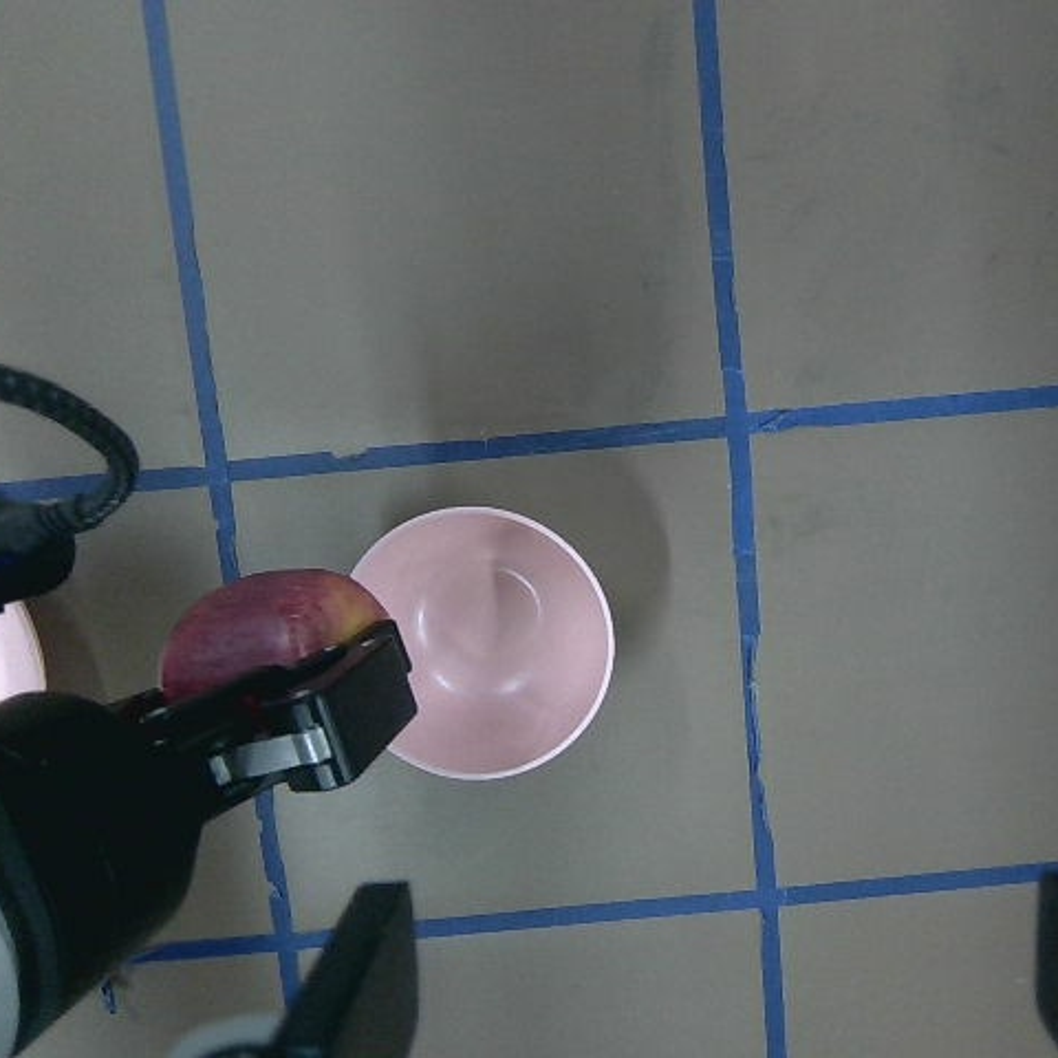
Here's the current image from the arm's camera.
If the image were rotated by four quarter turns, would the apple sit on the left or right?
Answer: Left.
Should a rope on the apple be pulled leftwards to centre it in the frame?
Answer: No.
